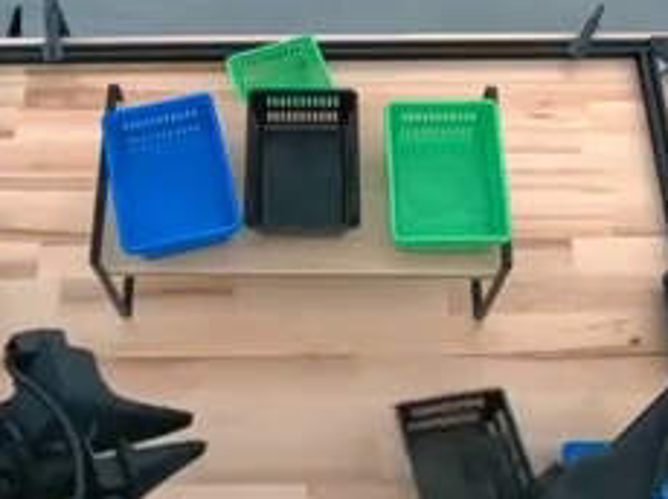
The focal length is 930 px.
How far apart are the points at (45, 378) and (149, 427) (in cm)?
11.3
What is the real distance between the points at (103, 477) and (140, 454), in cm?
3.8
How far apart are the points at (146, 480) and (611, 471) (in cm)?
30.8
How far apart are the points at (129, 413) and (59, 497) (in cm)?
7.3
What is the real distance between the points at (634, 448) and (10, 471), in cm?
40.2
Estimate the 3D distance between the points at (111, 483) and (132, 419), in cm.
6.9
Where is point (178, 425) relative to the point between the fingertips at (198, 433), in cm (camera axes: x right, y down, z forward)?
-1.5, -0.5, 0.4
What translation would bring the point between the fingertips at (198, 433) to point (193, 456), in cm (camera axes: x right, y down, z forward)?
-0.2, 1.0, -2.0
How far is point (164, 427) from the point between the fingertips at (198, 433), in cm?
2.4
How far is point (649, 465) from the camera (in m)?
0.617
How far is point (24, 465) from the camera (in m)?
0.539
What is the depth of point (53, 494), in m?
0.562
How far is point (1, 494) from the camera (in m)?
0.543
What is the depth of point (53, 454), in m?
0.543
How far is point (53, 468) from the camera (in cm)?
54.6
